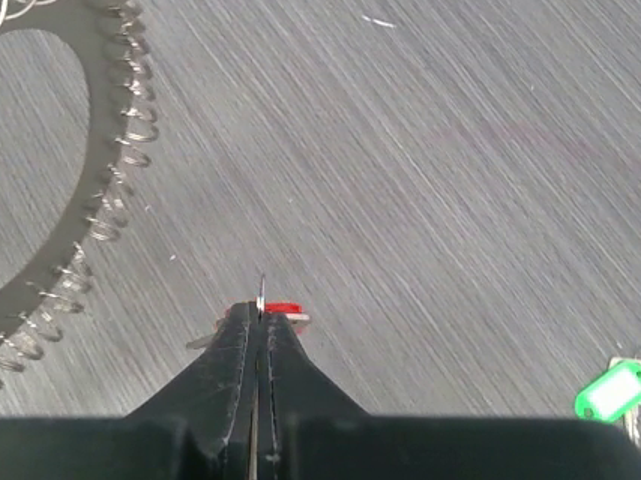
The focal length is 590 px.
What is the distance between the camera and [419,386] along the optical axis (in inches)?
13.02

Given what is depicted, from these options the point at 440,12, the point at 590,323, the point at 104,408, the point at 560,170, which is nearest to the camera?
the point at 104,408

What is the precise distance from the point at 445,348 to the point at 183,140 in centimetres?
19.8

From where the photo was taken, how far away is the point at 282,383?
94 millimetres

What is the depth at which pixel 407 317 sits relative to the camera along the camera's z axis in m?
0.343

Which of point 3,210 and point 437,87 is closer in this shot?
point 3,210

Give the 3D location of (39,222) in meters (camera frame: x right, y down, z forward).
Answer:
(-0.163, -0.010, 0.328)

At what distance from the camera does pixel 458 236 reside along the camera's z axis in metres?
0.363

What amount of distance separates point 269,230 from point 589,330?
7.72 inches

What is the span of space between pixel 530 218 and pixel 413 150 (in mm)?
83

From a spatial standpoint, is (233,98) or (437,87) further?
(437,87)

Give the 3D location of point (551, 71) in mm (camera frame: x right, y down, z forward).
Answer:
(155, -114, 412)

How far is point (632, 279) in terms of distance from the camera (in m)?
0.370

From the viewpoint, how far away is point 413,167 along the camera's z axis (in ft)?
1.226

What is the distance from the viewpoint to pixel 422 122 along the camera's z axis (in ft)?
1.263

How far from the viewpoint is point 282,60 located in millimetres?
385

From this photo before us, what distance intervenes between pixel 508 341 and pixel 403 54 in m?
0.196

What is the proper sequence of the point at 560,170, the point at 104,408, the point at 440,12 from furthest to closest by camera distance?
the point at 440,12 → the point at 560,170 → the point at 104,408

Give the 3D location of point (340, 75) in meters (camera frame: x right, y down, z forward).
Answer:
(0.012, -0.107, 0.388)

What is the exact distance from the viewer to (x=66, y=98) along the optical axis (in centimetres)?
35.5

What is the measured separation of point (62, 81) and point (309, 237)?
18.4 centimetres

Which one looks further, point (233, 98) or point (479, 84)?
point (479, 84)

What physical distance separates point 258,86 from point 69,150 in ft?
0.408
